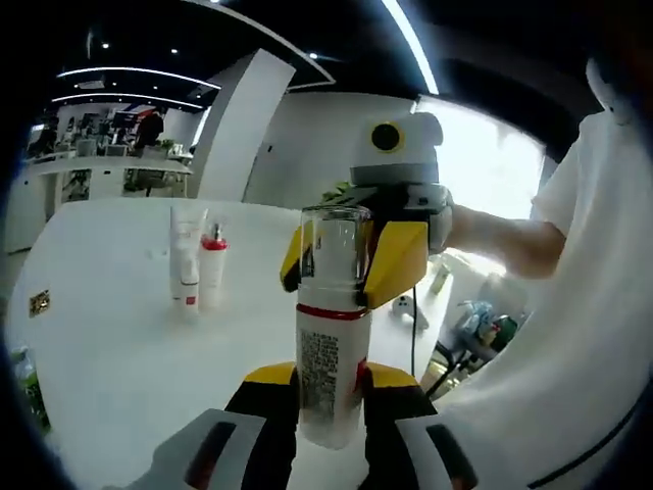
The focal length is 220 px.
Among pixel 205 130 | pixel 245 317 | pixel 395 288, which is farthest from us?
pixel 205 130

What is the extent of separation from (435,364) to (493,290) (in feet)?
2.697

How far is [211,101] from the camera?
12.091 ft

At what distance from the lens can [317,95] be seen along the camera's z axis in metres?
2.528

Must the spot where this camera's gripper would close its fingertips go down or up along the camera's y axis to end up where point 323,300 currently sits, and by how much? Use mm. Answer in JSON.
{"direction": "up", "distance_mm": 38}

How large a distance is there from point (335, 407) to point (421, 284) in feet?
3.274

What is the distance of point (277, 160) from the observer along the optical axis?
2954mm

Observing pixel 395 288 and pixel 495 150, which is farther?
pixel 495 150

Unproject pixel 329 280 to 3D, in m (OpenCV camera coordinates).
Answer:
(-0.002, 0.005, 0.083)

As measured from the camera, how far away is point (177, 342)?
245mm

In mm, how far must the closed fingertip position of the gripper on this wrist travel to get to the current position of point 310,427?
49

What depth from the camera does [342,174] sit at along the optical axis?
99.87 inches

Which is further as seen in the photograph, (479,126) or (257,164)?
(257,164)

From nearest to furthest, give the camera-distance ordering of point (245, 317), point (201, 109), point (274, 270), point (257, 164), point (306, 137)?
point (245, 317), point (274, 270), point (306, 137), point (257, 164), point (201, 109)

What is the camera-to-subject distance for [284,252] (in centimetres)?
70.7

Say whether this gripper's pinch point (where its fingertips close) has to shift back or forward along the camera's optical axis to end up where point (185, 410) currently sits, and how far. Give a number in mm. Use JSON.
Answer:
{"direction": "forward", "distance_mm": 41}

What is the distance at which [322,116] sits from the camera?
253.7cm

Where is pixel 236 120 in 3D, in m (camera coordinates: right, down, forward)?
(-1.168, -1.743, 1.946)

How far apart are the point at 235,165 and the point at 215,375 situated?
274.0 cm

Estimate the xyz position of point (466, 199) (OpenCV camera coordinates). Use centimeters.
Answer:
(142.4, -72.3, 191.9)

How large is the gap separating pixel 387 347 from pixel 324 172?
8.608 feet

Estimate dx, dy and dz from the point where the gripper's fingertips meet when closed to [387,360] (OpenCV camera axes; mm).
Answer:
(111, 141, 279)

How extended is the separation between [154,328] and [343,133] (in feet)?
9.558

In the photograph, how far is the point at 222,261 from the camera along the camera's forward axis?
324 millimetres

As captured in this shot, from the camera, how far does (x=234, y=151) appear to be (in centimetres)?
218.5

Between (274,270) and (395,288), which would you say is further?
(274,270)

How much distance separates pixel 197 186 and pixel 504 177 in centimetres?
355.1
